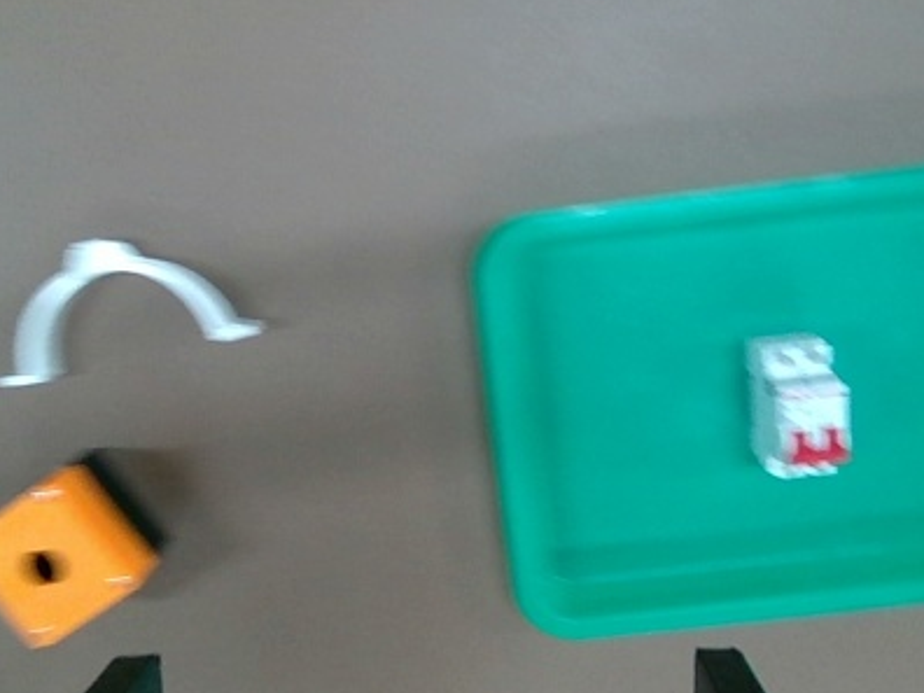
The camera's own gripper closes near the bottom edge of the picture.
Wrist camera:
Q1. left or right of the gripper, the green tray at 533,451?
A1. right

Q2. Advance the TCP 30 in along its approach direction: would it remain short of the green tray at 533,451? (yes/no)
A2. no

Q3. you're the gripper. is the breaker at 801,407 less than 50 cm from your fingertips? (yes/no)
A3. yes

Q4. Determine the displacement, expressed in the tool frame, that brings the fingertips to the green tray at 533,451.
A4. 1.6 in to the right, 2.0 in down, 14.9 in forward

